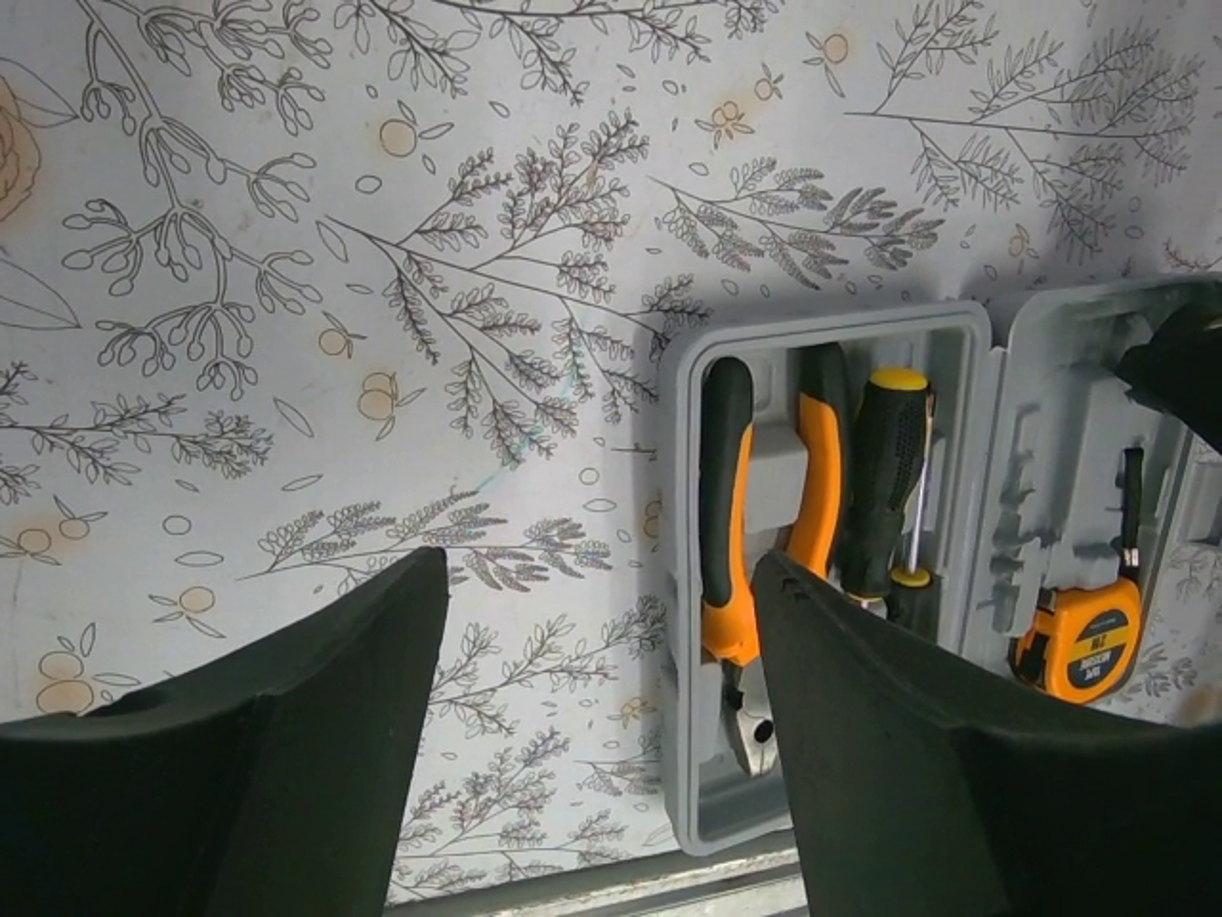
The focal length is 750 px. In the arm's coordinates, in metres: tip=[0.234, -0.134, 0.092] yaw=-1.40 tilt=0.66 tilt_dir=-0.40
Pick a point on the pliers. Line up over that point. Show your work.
Pliers: at (728, 400)
Going straight down, the gripper lands at: (490, 444)
Gap right in the picture ≈ 0.064 m
Gap up in the picture ≈ 0.014 m
Picture right, in the arm's axes = (cos(yaw), sin(yaw)) = (cos(-1.40), sin(-1.40)) = (0.170, -0.985)
Picture up, in the arm's axes = (-sin(yaw), cos(yaw)) = (0.985, 0.170)
Move = gap right * picture right + gap up * picture up = 0.064 * (0.170, -0.985) + 0.014 * (0.985, 0.170) = (0.025, -0.061) m
Goal = tip + move = (0.234, -0.134) + (0.025, -0.061) = (0.259, -0.195) m
Length of the move = sqrt(0.025^2 + (-0.061)^2) = 0.066 m
Lined up before moving (within 0.02 m)? 0.066 >= 0.02, so no
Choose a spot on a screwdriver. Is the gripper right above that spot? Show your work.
Screwdriver: at (888, 428)
Going straight down, the gripper lands at: (490, 444)
Gap right in the picture ≈ 0.122 m
Gap up in the picture ≈ 0.001 m
Picture right, in the arm's axes = (cos(yaw), sin(yaw)) = (cos(-1.40), sin(-1.40)) = (0.170, -0.985)
Picture up, in the arm's axes = (-sin(yaw), cos(yaw)) = (0.985, 0.170)
Move = gap right * picture right + gap up * picture up = 0.122 * (0.170, -0.985) + 0.001 * (0.985, 0.170) = (0.022, -0.120) m
Goal = tip + move = (0.234, -0.134) + (0.022, -0.120) = (0.256, -0.254) m
Length of the move = sqrt(0.022^2 + (-0.120)^2) = 0.122 m
Lined up (within 0.02 m)? 0.122 >= 0.02, so no
